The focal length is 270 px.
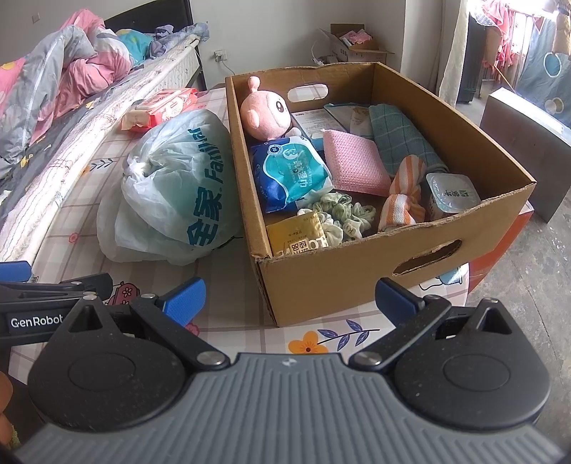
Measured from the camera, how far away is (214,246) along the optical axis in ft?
0.87

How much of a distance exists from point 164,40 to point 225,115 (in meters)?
1.24

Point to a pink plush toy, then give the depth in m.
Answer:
(266, 114), 0.380 m

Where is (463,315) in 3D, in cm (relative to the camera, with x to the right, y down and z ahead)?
(5.8, 3.2, 7.0)

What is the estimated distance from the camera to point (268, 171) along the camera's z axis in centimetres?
32.8

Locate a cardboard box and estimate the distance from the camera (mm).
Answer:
(357, 271), 186 mm

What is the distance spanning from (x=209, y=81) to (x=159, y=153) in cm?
194.5

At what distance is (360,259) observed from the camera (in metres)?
0.17

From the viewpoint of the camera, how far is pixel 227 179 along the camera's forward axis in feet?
0.91

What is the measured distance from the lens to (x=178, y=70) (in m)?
1.22

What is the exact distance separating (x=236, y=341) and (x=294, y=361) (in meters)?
0.21

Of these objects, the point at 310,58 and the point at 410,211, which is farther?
the point at 310,58

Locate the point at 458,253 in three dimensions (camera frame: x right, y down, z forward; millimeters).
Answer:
(169, 36, 226)

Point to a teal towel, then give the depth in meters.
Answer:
(399, 142), 0.366 meters

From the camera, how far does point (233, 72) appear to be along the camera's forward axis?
183.8 centimetres

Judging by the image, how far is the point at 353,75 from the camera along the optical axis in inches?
17.55

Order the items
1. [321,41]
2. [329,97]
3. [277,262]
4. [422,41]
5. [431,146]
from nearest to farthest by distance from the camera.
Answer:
[277,262], [431,146], [329,97], [422,41], [321,41]

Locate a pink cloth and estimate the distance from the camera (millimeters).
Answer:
[354, 164], 321 millimeters

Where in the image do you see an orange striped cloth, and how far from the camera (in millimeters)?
[405, 194], 286 millimeters

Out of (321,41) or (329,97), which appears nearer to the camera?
(329,97)

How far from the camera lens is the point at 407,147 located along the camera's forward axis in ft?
1.17

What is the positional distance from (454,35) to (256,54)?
140.3 cm

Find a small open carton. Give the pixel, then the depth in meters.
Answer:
(353, 46), 1.453 meters
